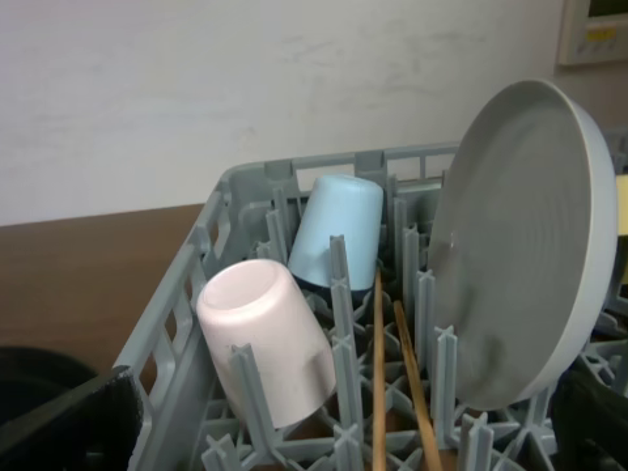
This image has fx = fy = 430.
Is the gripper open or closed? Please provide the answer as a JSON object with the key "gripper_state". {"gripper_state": "open"}
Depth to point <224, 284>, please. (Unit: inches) roughly 10.1 in
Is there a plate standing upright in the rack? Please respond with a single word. Yes
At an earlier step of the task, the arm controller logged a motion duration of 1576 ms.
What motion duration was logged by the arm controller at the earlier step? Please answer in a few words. 1576 ms
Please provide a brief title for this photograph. Tableware in a Grey Dish Rack
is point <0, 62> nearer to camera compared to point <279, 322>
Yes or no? no
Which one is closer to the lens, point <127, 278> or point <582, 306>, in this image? point <582, 306>
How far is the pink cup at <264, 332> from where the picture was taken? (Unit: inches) roughly 9.3 in
